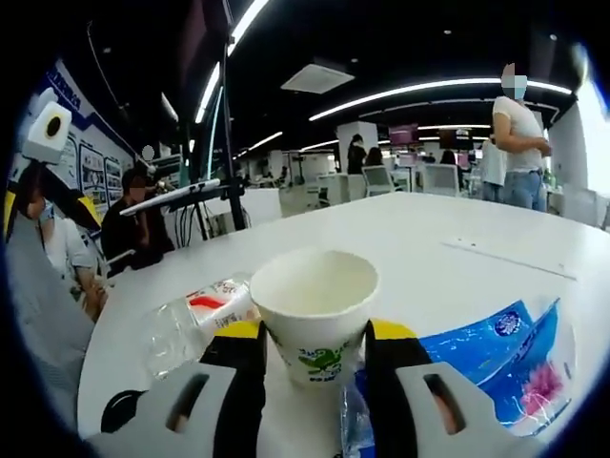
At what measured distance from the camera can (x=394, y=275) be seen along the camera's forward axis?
0.244 meters

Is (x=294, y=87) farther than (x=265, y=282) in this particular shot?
Yes

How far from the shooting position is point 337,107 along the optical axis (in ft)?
13.156

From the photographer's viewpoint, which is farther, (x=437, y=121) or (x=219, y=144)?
(x=437, y=121)

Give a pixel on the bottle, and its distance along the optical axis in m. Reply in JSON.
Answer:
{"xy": [191, 320], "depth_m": 0.120}

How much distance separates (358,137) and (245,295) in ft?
11.459

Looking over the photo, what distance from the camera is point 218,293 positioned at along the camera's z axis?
0.145 metres

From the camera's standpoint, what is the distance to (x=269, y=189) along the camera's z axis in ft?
6.449

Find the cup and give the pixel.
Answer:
[315,310]

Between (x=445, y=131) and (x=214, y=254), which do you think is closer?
(x=214, y=254)

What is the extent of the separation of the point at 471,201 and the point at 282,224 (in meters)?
0.724

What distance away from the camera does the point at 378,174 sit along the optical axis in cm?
256.8

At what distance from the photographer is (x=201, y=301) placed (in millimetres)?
133

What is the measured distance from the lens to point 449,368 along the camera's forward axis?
49mm

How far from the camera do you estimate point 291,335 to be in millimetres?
86

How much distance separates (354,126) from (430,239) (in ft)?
18.382

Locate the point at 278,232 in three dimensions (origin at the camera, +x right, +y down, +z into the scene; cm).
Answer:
(-8.4, 0.0, 49.0)

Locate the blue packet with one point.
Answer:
(505, 357)

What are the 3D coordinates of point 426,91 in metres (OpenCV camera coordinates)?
(2.569, -3.205, 3.205)

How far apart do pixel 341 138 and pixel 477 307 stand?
5.862 metres
